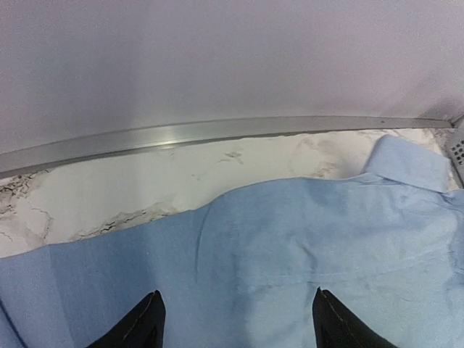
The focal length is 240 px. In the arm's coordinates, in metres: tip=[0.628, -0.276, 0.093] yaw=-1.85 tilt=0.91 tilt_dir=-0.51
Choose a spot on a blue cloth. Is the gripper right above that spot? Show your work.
Blue cloth: pixel (237, 264)
Where the gripper would land: (209, 298)
Gap right in the image ≈ 0.020 m
Gap up in the image ≈ 0.025 m
Image right, in the arm's axes = (cos(yaw), sin(yaw)) = (cos(-1.85), sin(-1.85)) = (-0.276, -0.961)
Image up, in the arm's axes = (-sin(yaw), cos(yaw)) = (0.961, -0.276)
Move = gap right × image right + gap up × image up = 0.020 × (-0.276, -0.961) + 0.025 × (0.961, -0.276) = (0.019, -0.026) m
Goal = tip + move = (0.628, -0.276) + (0.019, -0.026) = (0.647, -0.302) m
Length of the move = √(0.019² + (-0.026)²) = 0.032 m
Lined up (within 0.02 m)? 0.032 ≥ 0.02, so no
